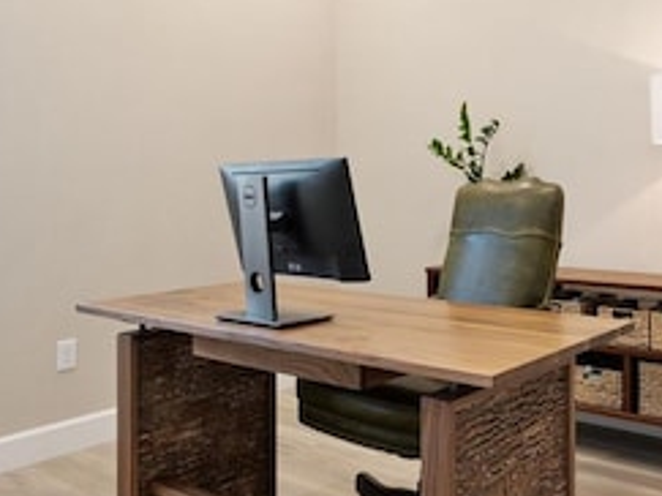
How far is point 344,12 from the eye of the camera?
14.4ft

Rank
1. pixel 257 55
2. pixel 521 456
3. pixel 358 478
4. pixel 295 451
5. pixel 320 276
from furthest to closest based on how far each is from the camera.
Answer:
pixel 257 55
pixel 295 451
pixel 358 478
pixel 320 276
pixel 521 456

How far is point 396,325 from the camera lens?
77.5 inches

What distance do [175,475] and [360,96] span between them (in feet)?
8.18

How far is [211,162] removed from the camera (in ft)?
12.9

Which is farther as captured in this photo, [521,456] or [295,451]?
[295,451]

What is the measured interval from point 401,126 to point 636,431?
196 centimetres

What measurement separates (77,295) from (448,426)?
2.35 m

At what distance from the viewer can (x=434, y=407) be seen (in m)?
1.55

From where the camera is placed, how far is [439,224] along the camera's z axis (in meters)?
4.00

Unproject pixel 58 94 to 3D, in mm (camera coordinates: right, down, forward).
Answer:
(-1091, -657, 3381)

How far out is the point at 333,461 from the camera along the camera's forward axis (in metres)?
3.23

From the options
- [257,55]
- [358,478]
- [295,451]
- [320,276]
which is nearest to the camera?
[320,276]

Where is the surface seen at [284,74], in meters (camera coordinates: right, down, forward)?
(-0.22, -0.96, 4.21)

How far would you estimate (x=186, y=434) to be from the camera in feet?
8.17

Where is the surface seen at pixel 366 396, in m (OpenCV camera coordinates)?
(0.12, 0.43, 2.32)

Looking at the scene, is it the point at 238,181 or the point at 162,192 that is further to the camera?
the point at 162,192

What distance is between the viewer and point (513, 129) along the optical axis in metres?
3.62

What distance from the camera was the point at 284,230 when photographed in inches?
83.6

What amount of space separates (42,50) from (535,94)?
2.15m

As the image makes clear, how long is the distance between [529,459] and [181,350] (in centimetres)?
113

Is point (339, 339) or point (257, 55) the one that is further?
point (257, 55)

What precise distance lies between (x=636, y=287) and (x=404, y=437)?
1.23m
